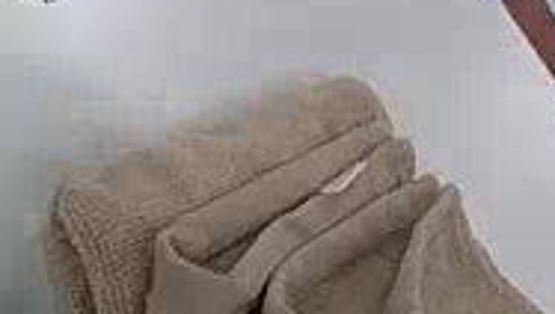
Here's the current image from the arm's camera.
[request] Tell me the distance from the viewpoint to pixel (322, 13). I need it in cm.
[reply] Around 36.2 cm.
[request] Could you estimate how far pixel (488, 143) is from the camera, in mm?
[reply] It's about 417 mm away.
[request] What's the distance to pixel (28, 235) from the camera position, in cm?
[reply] It's 21.7 cm away.
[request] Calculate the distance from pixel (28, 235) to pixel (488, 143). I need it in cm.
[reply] They're about 30.0 cm apart.
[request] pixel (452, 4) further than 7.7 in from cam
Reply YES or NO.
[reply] YES
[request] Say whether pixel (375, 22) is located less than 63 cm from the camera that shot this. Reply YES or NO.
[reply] YES
